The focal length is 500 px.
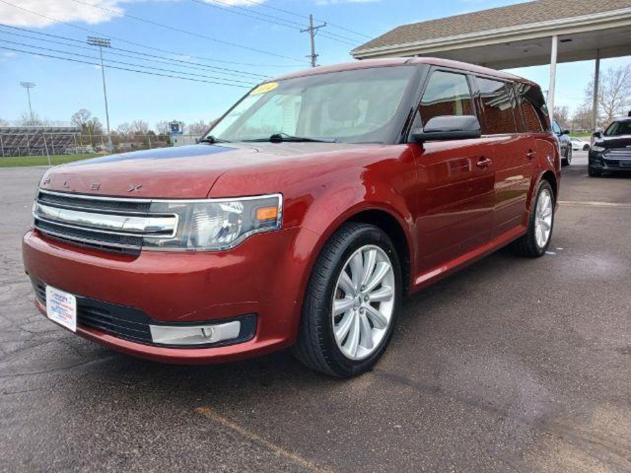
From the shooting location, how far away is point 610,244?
577cm

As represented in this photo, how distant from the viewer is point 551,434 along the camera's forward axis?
7.16 ft

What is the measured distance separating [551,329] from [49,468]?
295cm

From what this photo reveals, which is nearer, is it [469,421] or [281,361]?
[469,421]

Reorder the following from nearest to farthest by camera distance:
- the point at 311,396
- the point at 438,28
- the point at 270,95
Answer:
the point at 311,396
the point at 270,95
the point at 438,28

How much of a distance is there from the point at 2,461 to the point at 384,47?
17064 mm

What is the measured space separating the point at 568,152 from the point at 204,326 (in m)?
18.8

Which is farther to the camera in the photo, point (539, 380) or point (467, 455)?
point (539, 380)

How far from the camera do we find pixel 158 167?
2.35 metres

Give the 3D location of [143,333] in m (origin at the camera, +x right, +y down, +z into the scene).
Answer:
(-0.75, 0.43, 2.21)

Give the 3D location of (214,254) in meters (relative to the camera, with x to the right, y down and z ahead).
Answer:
(-0.42, 0.07, 2.09)

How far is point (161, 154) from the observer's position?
2.79 meters

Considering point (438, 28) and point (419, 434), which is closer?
point (419, 434)

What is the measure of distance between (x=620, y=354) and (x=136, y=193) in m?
2.81

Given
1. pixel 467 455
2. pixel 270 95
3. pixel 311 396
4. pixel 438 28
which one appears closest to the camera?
pixel 467 455

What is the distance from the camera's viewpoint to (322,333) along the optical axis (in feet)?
7.95

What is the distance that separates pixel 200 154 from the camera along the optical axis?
2734 millimetres

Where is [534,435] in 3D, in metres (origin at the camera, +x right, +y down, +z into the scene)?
(0.95, 0.86, 2.18)

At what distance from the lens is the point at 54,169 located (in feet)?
9.24

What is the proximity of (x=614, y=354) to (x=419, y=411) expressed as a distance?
4.52 feet

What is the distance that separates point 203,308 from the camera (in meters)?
2.10

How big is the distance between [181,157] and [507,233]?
2969mm

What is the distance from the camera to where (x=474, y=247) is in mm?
3781
